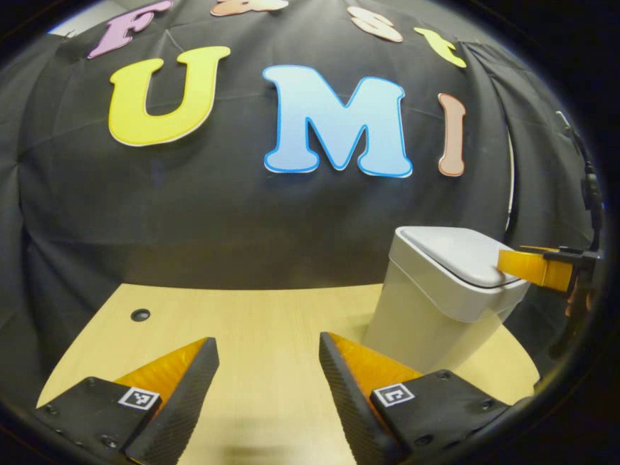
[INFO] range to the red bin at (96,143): no red bin in view
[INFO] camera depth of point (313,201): 545mm
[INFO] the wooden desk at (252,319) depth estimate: 500mm
